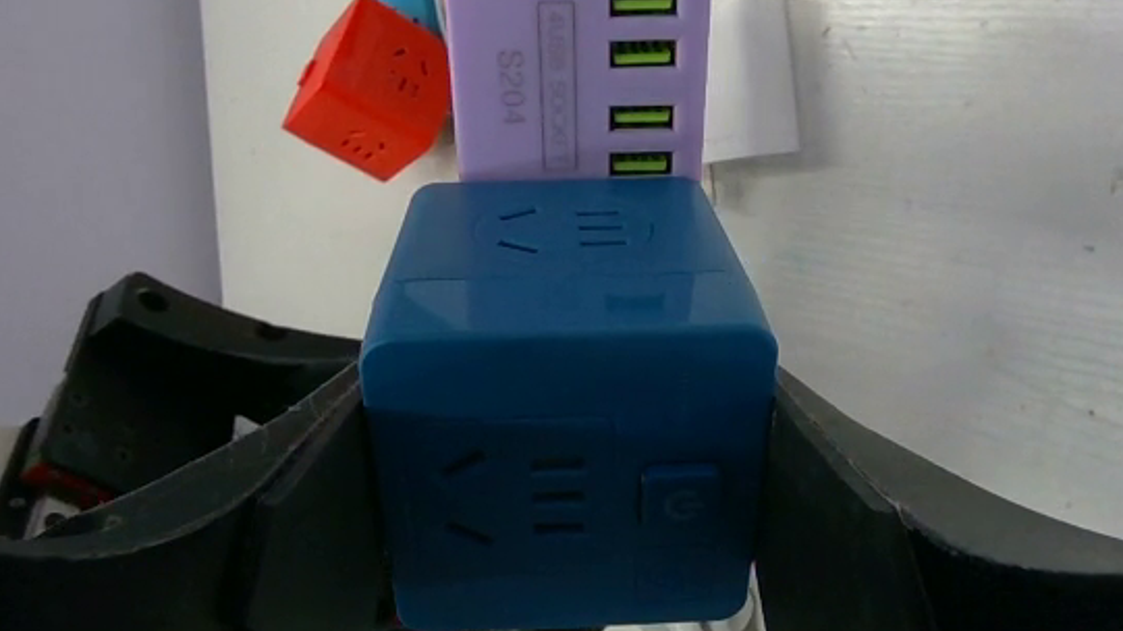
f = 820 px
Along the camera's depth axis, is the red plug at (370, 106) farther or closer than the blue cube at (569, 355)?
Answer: Farther.
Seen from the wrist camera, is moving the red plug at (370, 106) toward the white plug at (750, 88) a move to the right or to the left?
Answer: Right.
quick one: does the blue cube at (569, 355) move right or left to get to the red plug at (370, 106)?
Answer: Left.
